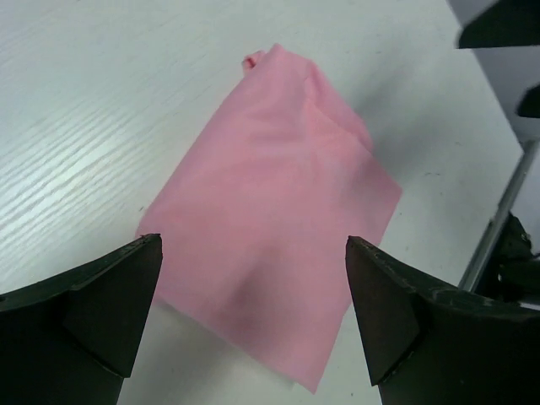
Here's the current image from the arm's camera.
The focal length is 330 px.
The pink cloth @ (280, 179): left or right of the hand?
right
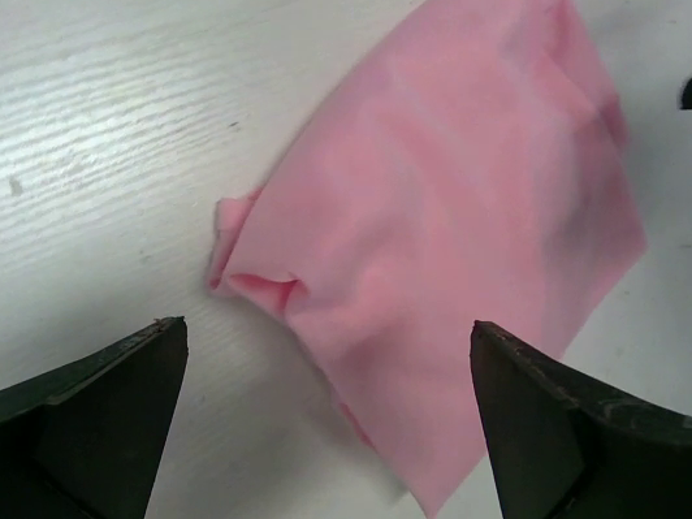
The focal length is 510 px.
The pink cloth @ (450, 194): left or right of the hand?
right
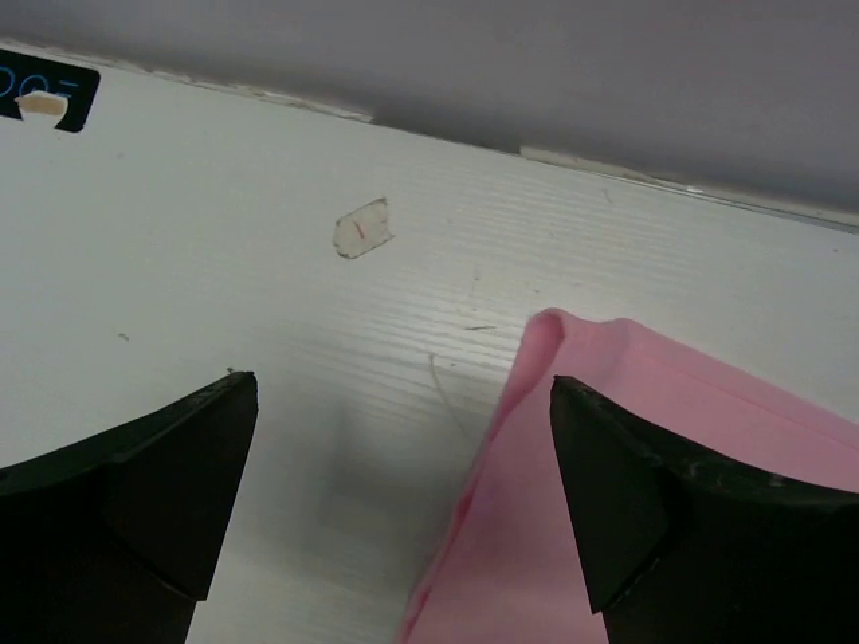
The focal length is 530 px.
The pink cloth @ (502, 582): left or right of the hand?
right
